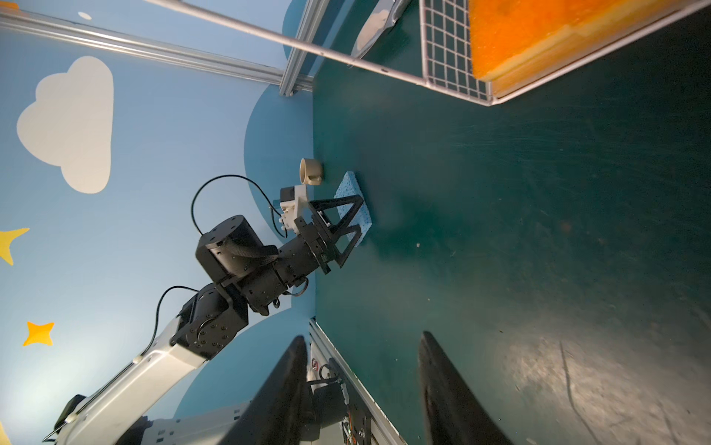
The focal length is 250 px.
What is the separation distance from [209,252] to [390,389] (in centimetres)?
32.6

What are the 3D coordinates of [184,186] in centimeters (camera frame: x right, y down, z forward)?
(-47.9, -4.3, 68.5)

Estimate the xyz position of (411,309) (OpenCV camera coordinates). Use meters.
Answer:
(0.073, 0.134, 0.336)

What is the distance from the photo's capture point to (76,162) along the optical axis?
0.593 meters

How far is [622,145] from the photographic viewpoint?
0.500 ft

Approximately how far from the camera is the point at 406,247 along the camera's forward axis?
1.140ft

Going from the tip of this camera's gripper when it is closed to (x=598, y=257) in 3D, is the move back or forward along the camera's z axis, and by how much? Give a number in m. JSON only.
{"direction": "forward", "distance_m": 0.068}

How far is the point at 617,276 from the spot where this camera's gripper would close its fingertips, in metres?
0.173

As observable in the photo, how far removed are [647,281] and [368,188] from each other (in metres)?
0.347

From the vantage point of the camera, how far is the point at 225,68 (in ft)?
2.357

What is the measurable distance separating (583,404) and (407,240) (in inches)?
8.37

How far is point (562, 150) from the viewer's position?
7.13 inches

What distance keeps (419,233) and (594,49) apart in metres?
0.222

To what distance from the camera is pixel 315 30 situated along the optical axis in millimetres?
531

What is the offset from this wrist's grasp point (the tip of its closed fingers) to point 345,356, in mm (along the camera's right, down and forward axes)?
(-26, 264, 452)

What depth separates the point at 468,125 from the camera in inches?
10.02

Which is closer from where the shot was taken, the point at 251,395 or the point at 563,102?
the point at 563,102

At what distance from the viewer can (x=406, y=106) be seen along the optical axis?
351mm

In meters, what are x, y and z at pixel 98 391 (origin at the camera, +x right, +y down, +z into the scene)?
(-0.330, 0.225, 0.317)

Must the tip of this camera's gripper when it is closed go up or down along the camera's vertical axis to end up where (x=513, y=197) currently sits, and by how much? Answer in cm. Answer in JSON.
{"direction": "up", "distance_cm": 5.4}

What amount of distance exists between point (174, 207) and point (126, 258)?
0.156 m

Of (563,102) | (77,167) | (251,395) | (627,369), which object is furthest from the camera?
(251,395)

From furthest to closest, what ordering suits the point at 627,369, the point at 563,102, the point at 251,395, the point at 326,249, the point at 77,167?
the point at 251,395
the point at 77,167
the point at 326,249
the point at 563,102
the point at 627,369

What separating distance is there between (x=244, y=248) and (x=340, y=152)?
0.326 meters

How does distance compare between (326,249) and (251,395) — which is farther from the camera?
(251,395)

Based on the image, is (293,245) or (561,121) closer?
(561,121)

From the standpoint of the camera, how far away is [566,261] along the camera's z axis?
0.179 meters
